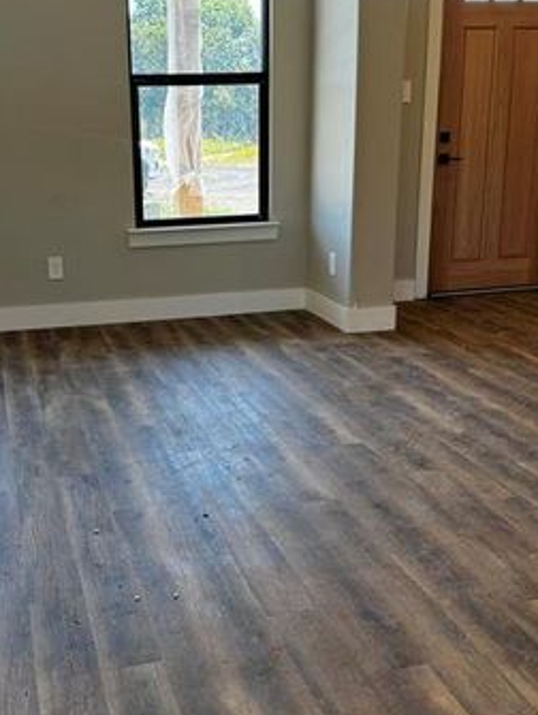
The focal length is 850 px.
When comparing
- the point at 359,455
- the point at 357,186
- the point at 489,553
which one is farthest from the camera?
the point at 357,186

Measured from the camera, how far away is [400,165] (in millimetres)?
5493

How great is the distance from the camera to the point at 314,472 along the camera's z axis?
3.11 m

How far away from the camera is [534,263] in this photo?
19.8ft

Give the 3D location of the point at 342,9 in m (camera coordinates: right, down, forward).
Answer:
(0.40, -1.91, 4.69)

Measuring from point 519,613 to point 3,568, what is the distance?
1432mm

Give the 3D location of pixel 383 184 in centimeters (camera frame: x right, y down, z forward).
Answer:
(64, -98, 484)

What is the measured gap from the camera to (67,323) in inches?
199

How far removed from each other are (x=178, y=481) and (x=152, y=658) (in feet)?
3.31

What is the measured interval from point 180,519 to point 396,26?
3.15m

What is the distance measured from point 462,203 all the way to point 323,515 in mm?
3503

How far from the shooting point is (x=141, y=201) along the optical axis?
5055 millimetres

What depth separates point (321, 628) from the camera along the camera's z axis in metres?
2.18

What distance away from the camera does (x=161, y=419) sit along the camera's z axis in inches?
141

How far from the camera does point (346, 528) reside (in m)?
2.70

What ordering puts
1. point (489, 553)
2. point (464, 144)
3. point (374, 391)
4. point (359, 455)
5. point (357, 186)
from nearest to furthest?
point (489, 553), point (359, 455), point (374, 391), point (357, 186), point (464, 144)

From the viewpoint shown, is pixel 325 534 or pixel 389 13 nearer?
pixel 325 534

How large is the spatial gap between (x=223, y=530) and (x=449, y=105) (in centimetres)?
381

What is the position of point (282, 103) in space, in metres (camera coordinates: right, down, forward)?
(0.08, -1.54, 5.15)

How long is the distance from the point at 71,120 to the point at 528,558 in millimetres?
3521

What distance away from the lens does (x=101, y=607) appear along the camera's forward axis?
2245 mm

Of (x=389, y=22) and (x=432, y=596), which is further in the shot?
(x=389, y=22)

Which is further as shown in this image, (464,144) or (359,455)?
(464,144)
